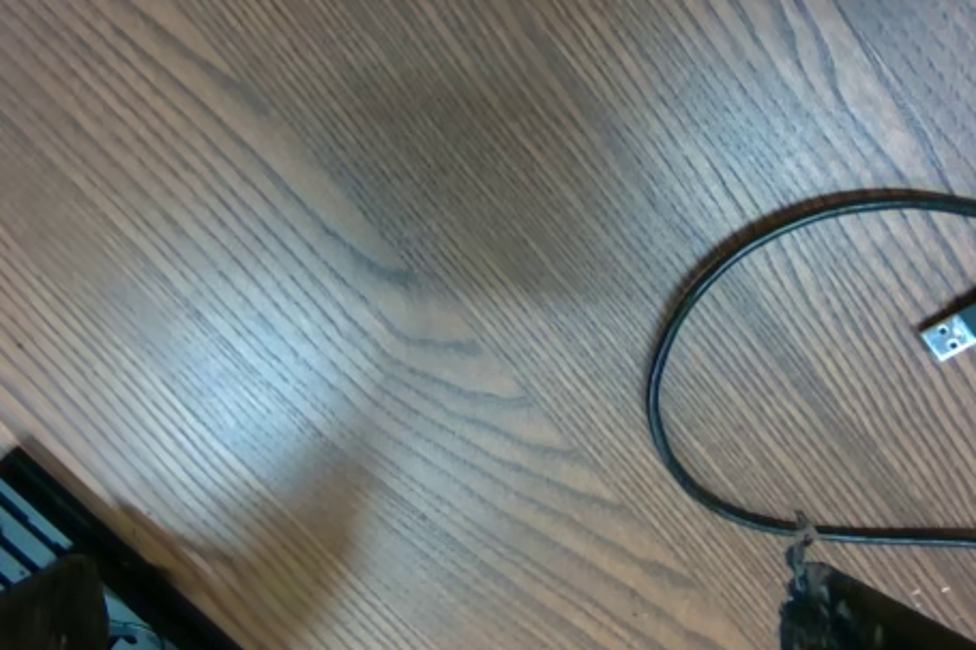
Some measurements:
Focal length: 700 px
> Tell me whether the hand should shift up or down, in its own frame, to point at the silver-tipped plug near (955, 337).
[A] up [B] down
B
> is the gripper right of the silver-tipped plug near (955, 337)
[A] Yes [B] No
B
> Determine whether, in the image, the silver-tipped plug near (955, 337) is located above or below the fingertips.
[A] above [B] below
A
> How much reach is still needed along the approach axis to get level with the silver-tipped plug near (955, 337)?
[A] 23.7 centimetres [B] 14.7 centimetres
B
